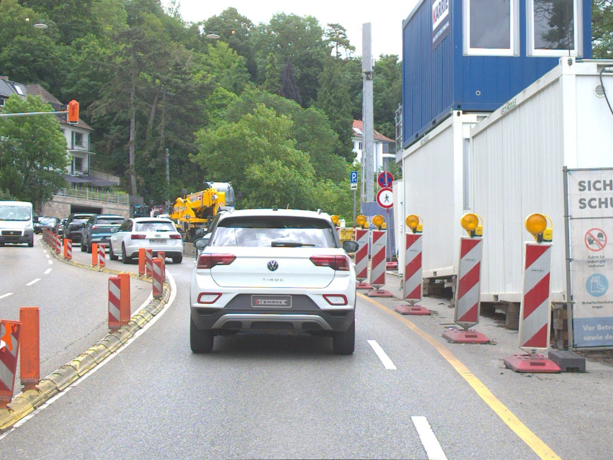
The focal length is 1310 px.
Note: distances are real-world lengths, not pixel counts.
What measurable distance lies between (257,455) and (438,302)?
1541 cm

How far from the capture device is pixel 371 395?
436 inches

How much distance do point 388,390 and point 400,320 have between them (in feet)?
25.6

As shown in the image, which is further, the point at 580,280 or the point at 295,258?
the point at 580,280

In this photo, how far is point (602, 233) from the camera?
42.4 feet

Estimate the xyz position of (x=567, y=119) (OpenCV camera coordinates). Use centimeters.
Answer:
(308, -130, 1546)

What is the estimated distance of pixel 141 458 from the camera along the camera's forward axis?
8105 mm

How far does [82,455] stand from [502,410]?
3641 mm

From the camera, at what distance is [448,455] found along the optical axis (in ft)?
27.5

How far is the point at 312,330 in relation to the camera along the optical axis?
517 inches

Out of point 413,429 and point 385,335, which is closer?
point 413,429

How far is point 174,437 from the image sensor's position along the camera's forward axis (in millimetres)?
8964

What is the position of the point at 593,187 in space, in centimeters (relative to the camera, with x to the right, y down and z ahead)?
(282, -41, 1287)

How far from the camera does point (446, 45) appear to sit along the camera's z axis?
24527 millimetres

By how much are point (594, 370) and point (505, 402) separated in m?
2.06

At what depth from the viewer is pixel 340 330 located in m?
13.2

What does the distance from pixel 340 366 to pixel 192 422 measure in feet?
12.2

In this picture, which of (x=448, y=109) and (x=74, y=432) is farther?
(x=448, y=109)

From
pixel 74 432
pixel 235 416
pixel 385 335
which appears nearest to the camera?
pixel 74 432

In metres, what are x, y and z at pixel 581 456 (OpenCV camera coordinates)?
(1.77, 1.44, 8.42)

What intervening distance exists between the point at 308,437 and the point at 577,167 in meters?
6.87

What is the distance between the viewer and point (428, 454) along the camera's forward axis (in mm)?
8474

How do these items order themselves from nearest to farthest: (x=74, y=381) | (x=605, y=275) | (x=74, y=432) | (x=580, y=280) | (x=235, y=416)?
(x=74, y=432), (x=235, y=416), (x=74, y=381), (x=605, y=275), (x=580, y=280)
